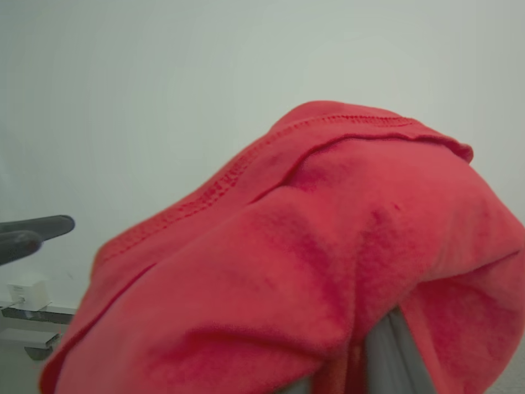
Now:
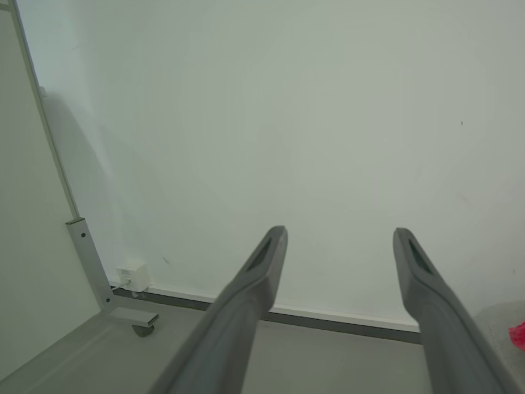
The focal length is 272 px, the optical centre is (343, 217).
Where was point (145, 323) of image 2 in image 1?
[41, 345]
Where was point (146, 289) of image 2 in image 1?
[43, 308]
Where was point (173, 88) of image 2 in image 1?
[88, 90]
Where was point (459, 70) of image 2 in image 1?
[368, 99]
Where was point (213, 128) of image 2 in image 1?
[130, 133]
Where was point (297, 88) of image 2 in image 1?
[221, 101]
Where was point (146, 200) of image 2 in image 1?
[48, 207]
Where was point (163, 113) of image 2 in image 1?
[74, 114]
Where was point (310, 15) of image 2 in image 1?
[236, 36]
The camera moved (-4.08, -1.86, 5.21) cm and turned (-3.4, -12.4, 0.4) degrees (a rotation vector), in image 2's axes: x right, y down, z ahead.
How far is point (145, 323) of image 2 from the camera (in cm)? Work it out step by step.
In image 1: (41, 345)
Lens distortion: too large to triangulate
Depth ≈ 77.9 cm
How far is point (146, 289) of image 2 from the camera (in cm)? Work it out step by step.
In image 1: (43, 308)
Lens distortion: too large to triangulate
Depth ≈ 93.3 cm
